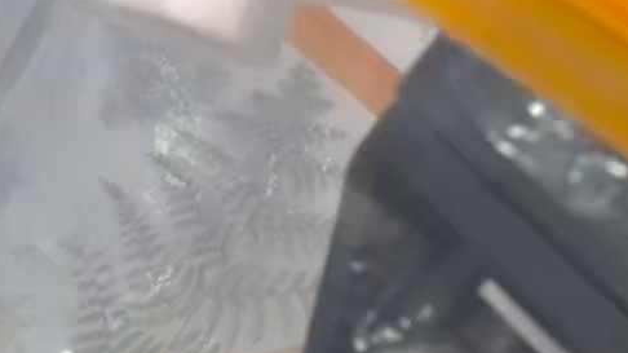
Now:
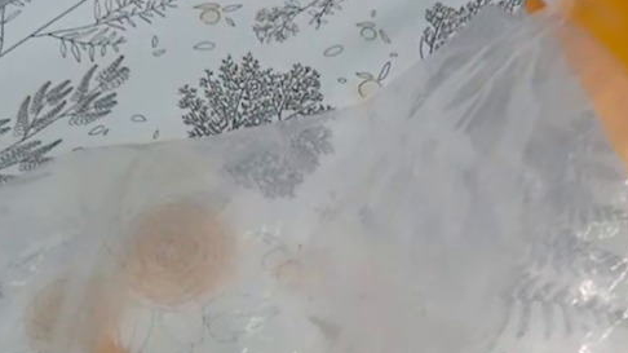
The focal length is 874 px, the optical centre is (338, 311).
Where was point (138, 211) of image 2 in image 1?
out of view
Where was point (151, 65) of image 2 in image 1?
out of view
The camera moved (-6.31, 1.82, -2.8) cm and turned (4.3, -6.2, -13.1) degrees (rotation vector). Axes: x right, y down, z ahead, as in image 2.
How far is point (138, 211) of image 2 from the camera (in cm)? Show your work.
Match in image 1: out of view, so can't triangulate
Estimated depth ≈ 31.3 cm
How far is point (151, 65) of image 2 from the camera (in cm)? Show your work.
Match in image 1: out of view, so can't triangulate
Estimated depth ≈ 34.5 cm
